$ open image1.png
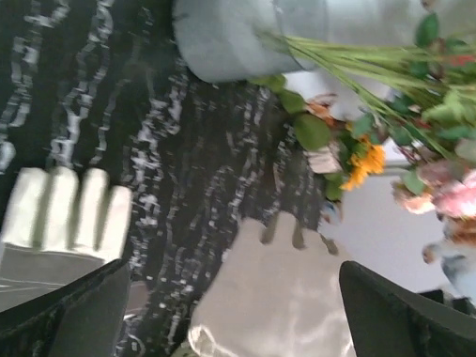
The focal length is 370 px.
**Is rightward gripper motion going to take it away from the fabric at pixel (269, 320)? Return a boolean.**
false

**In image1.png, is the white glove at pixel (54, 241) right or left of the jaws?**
left

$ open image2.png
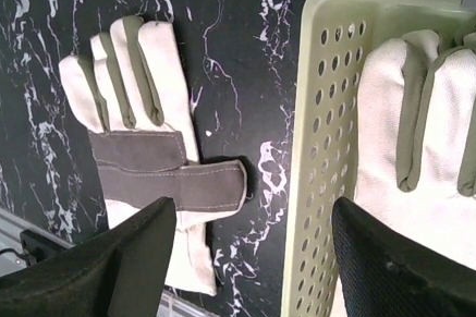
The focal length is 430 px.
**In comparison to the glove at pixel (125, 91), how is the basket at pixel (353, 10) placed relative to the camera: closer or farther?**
closer

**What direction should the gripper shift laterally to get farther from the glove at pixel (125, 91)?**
right

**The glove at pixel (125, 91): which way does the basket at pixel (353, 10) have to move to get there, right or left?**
left

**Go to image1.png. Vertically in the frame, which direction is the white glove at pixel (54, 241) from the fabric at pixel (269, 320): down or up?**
up

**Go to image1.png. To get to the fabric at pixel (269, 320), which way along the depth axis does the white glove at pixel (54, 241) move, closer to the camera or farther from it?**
closer

